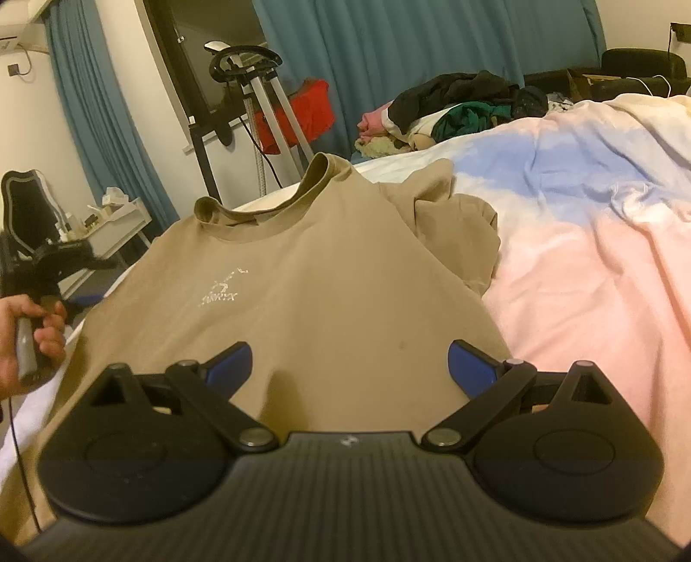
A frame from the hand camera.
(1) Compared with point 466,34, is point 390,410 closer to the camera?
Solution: yes
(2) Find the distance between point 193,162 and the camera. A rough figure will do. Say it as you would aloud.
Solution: one hundred fifty-four centimetres
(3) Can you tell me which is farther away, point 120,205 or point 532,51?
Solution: point 120,205
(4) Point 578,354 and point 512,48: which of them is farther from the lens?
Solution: point 512,48
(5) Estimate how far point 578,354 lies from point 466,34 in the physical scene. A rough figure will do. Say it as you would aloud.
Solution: one hundred fifty-four centimetres
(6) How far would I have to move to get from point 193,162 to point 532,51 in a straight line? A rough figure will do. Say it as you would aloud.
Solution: one hundred eighty-seven centimetres
